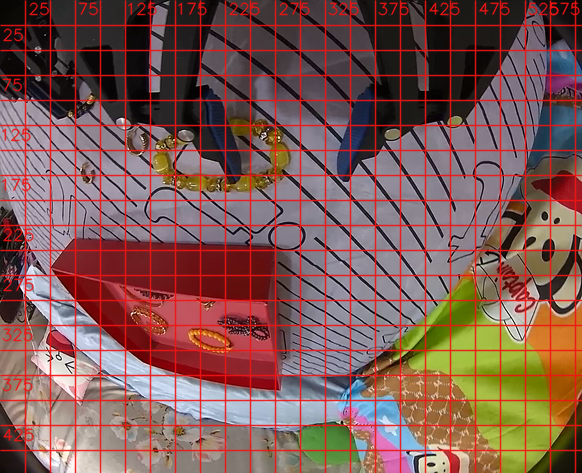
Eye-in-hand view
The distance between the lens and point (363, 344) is twenty-six centimetres.
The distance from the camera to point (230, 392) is thirty-seven centimetres.
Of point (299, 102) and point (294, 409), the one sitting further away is point (294, 409).
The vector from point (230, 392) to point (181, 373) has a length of sixteen centimetres.
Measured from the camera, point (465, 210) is thirteen centimetres away.
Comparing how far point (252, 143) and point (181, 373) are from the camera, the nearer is point (252, 143).
